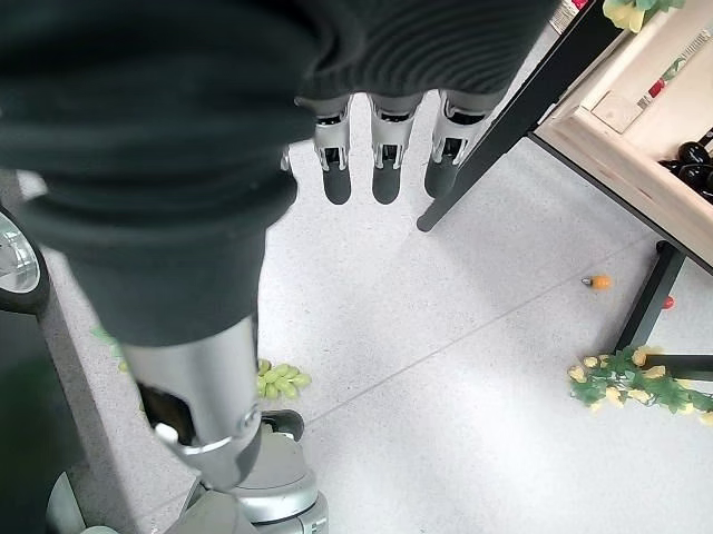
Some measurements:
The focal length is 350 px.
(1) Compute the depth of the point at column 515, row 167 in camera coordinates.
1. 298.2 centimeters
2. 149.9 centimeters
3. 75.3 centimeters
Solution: 3.
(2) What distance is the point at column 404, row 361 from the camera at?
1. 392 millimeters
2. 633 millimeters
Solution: 2.
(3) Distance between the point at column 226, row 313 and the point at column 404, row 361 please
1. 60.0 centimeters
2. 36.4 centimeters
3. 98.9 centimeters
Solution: 1.
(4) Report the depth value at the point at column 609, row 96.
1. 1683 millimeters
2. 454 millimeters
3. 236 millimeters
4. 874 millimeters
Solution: 3.
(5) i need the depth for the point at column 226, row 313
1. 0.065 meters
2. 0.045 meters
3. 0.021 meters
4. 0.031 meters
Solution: 1.
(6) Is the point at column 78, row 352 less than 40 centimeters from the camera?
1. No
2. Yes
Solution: 1.
